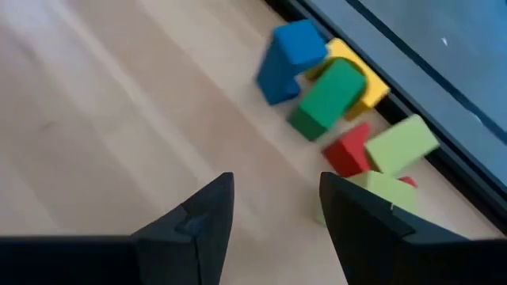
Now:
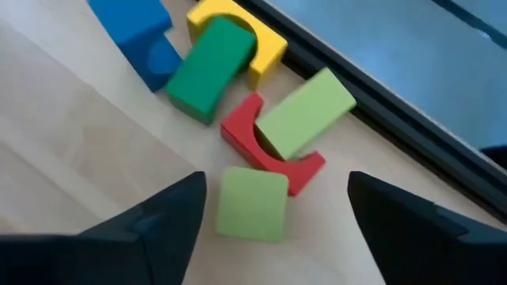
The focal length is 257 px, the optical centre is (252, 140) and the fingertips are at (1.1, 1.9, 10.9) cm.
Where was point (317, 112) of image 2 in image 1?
[410, 145]
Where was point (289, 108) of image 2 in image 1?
[390, 138]
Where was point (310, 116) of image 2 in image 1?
[406, 148]
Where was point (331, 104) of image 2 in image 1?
[420, 142]
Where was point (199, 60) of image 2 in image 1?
[324, 88]
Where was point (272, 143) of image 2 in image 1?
[377, 163]
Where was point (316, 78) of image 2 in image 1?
[410, 120]
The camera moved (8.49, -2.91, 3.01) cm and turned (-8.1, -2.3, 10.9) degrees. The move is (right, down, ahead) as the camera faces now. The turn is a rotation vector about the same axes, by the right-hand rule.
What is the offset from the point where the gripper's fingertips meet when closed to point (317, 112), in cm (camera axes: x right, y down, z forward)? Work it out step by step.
Match in image 1: (410, 145)
Lens distortion: small
Without the rotation = (410, 145) rotated by (8.1, 2.3, -10.9) degrees = (422, 76)
Parallax in x = 422 - 317 = 105 px
Pixels from centre = 422 - 252 = 170 px
Depth = (focal length * move right - pixels from centre * move ahead) / parallax = (257 * 8.49 - 170 * 3.01) / 105 = (2181.93 - 511.7) / 105 = 1670.23 / 105 = 15.9 cm
Right of the camera = (x - centre x) * depth / focal length = (317 - 252) * 15.9 / 257 = 4.0 cm
Down from the camera = (y - centre y) * depth / focal length = (112 - 140) * 15.9 / 257 = -1.7 cm
Offset = (right, down, depth) - fingertips = (4.0, -1.7, 15.9) - (1.1, 1.9, 10.9) = (2.9, -3.6, 5.0) cm
Would closing now pinch that exact spot? no
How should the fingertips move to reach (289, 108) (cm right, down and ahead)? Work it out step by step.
Match in image 1: (390, 138)
Lens distortion: small
Without the rotation = (390, 138) rotated by (8.1, 2.3, -10.9) degrees = (400, 73)
Parallax in x = 400 - 289 = 111 px
Pixels from centre = 400 - 252 = 148 px
Depth = (focal length * move right - pixels from centre * move ahead) / parallax = (257 * 8.49 - 148 * 3.01) / 111 = (2181.93 - 445.48) / 111 = 1736.45 / 111 = 15.6 cm
Right of the camera = (x - centre x) * depth / focal length = (289 - 252) * 15.6 / 257 = 2.2 cm
Down from the camera = (y - centre y) * depth / focal length = (108 - 140) * 15.6 / 257 = -1.9 cm
Offset = (right, down, depth) - fingertips = (2.2, -1.9, 15.6) - (1.1, 1.9, 10.9) = (1.1, -3.8, 4.7) cm
Would closing now pinch that exact spot? no
